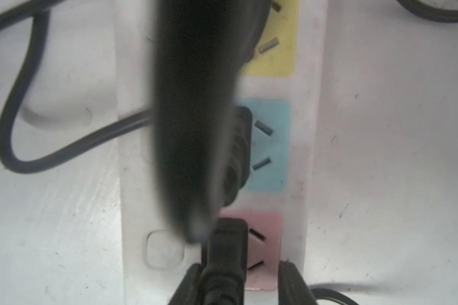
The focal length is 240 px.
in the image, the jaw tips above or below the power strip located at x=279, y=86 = below
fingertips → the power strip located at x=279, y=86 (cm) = 7.1
